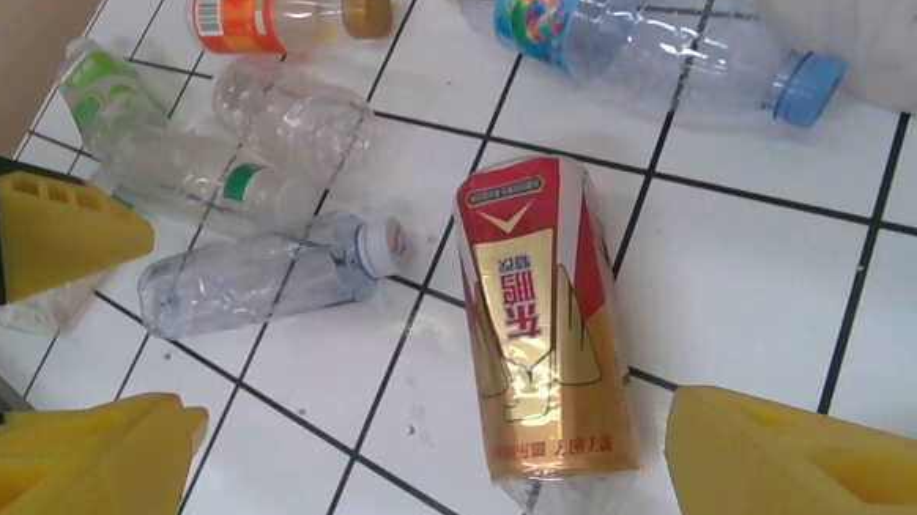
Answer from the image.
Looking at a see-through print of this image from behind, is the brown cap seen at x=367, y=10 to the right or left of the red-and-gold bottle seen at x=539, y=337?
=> Right.
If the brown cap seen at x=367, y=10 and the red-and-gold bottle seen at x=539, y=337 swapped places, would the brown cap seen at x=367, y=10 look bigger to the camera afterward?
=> Yes.
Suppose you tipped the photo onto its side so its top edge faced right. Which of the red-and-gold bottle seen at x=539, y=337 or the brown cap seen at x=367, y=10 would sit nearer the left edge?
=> The red-and-gold bottle.
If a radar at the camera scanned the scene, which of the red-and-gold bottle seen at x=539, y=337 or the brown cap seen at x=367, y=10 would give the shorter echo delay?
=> The red-and-gold bottle.
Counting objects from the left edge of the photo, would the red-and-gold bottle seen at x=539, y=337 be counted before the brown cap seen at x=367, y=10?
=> No.
